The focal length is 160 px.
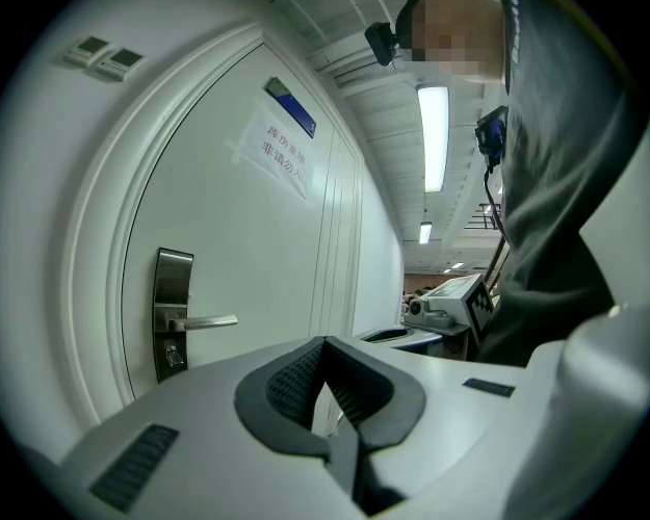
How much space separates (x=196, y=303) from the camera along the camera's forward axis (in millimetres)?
272

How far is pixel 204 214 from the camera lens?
285 mm

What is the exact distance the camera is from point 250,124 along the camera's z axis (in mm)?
347

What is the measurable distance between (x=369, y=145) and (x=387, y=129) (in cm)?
26.8

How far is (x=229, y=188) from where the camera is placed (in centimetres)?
33.0

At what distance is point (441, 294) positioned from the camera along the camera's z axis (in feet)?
0.591

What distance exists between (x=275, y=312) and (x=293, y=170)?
0.495 metres

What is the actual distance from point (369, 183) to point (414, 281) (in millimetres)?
4818

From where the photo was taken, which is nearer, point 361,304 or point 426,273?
point 361,304

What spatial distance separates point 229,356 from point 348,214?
2.914 feet

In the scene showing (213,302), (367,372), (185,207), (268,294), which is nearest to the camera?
(367,372)

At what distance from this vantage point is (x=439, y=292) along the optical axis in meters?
0.191

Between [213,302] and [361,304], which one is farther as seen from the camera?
[361,304]

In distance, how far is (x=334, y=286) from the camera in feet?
2.570

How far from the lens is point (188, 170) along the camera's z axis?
24.2 cm

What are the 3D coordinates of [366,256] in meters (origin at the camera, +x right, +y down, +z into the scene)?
(0.342, -0.030, 1.265)

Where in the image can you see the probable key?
(175, 356)

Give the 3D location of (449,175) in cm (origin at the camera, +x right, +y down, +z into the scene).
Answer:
(163.0, -111.0, 159.4)
